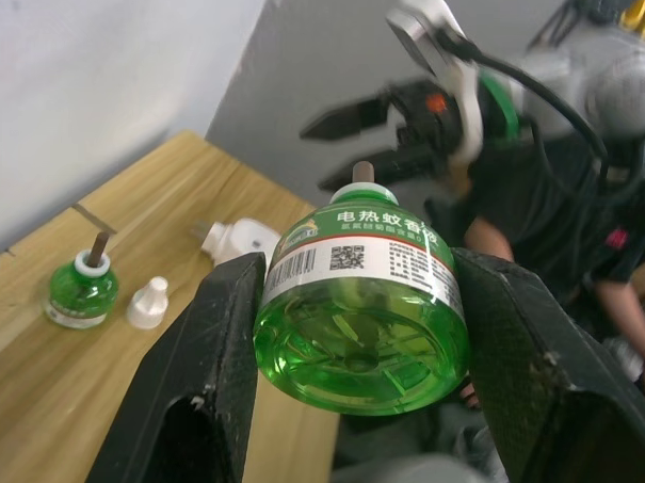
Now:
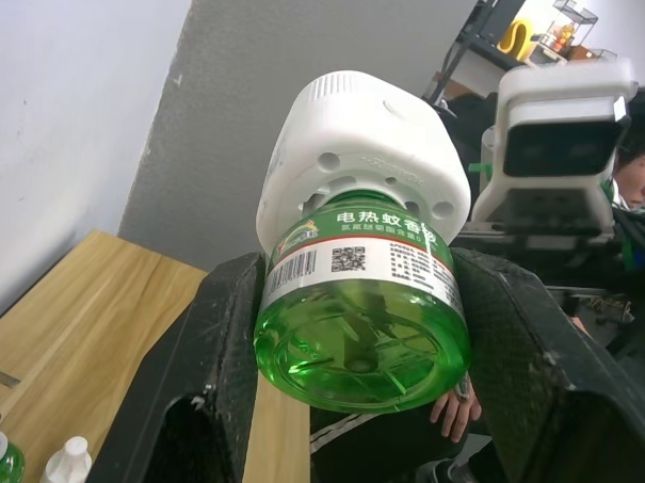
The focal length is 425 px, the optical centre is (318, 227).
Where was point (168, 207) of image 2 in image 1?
[250, 126]
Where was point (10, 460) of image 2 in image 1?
[108, 282]
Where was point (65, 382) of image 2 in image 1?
[151, 243]
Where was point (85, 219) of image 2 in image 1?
[178, 119]
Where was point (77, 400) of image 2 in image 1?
[159, 259]
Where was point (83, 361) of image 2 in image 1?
[166, 231]
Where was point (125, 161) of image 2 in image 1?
[219, 73]
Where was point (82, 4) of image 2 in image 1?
out of view
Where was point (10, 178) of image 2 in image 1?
[129, 55]
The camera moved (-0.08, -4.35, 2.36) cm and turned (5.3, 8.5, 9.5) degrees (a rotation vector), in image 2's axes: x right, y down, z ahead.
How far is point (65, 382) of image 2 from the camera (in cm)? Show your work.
Match in image 1: (151, 243)
Lens distortion: small
With the camera's turn undone = (151, 243) rotated by (-5.3, -8.5, -9.5) degrees = (80, 321)
Parallax in y = 321 - 382 = -61 px
Pixels from centre = 321 - 227 = 94 px
Depth = (focal length × move down - pixels from centre × move ahead) / parallax = (425 × (-4.35) - 94 × 2.36) / (-61) = (-1848.75 - 221.84) / (-61) = -2070.59 / (-61) = 33.9 cm
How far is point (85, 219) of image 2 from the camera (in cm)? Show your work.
Match in image 1: (178, 119)
Lens distortion: small
With the camera's turn undone = (178, 119) rotated by (-5.3, -8.5, -9.5) degrees = (93, 185)
Parallax in y = 185 - 219 = -34 px
Pixels from centre = 185 - 227 = -42 px
Depth = (focal length × move down - pixels from centre × move ahead) / parallax = (425 × (-4.35) - (-42) × 2.36) / (-34) = (-1848.75 - (-99.12)) / (-34) = -1749.63 / (-34) = 51.5 cm
